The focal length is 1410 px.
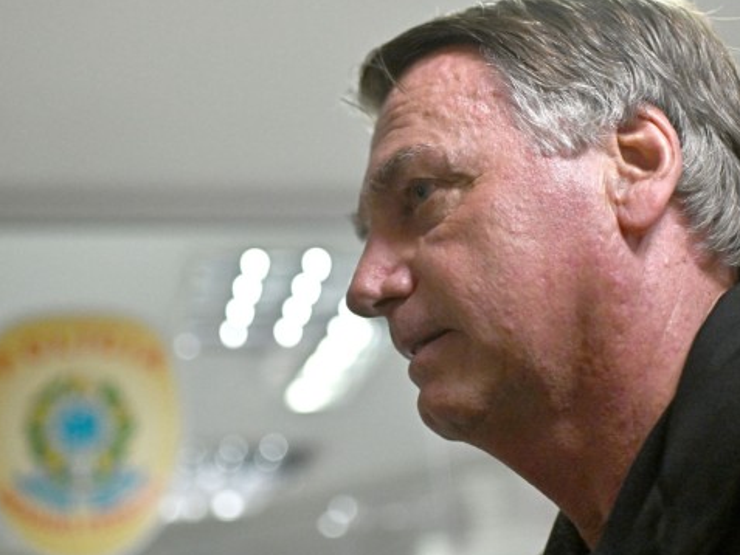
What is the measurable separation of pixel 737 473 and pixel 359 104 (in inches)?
22.5

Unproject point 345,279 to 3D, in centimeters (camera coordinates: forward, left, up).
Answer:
(357, 6, -1)

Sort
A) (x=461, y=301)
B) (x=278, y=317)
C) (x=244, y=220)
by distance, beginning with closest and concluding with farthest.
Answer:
1. (x=461, y=301)
2. (x=244, y=220)
3. (x=278, y=317)

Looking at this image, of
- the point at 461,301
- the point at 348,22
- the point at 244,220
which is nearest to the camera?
the point at 461,301

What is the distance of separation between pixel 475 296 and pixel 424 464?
2865 mm

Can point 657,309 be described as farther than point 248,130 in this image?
No

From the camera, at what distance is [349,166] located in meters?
3.03

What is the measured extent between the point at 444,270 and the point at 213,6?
5.09ft

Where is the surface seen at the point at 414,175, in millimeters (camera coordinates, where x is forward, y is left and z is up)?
(1067, -34, 77)

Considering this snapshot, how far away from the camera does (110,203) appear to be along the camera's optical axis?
3.06 meters

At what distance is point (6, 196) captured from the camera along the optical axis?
301cm

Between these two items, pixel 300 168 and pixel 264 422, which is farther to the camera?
pixel 264 422

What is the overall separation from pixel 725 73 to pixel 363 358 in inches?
110

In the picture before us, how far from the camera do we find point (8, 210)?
10.0 ft

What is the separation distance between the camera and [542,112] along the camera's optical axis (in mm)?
1054

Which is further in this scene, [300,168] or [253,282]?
[253,282]

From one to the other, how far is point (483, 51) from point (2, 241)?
229cm

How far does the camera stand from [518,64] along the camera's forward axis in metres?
1.08

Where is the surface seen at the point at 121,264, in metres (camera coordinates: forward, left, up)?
(3.42, 0.60, 0.03)

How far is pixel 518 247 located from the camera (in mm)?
1013

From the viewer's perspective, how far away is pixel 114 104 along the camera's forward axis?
2729 millimetres

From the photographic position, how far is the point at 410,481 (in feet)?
12.5

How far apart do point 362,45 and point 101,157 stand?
0.63m
